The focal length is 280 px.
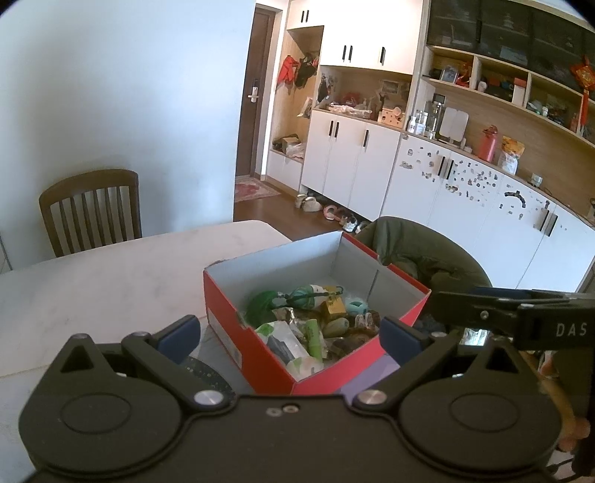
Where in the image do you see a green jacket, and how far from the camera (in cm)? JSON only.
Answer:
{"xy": [417, 253], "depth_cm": 79.2}

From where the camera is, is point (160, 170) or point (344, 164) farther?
point (344, 164)

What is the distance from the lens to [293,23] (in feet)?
7.220

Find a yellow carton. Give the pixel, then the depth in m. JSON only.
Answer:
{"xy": [332, 307], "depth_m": 0.454}

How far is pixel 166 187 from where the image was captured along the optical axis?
1.222m

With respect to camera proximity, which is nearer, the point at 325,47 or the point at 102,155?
the point at 102,155

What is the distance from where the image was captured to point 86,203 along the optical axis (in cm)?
91.4

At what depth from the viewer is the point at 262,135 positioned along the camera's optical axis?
3017 millimetres

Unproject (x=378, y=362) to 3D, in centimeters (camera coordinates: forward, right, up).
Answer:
(40.3, 13.7, -17.5)

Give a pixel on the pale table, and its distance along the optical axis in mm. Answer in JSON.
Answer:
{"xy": [93, 282], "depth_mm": 443}

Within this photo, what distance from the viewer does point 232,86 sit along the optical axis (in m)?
1.155

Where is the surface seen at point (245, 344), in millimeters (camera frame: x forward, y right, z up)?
(313, -56, -109)

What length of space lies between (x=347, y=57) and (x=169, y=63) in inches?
65.49

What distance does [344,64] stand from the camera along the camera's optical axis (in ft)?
6.440

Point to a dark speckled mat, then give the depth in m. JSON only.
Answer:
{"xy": [208, 375], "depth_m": 0.344}

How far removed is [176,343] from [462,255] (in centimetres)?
80.0

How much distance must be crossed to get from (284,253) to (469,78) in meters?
1.987

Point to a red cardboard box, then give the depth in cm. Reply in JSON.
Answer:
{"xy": [268, 360], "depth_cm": 27.4}

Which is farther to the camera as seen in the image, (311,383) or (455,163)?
(455,163)

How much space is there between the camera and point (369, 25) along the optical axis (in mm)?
1632

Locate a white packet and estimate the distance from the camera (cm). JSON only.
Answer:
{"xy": [286, 338], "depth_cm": 37.3}

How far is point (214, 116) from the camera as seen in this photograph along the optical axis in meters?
1.187

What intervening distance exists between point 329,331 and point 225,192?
1.212 metres
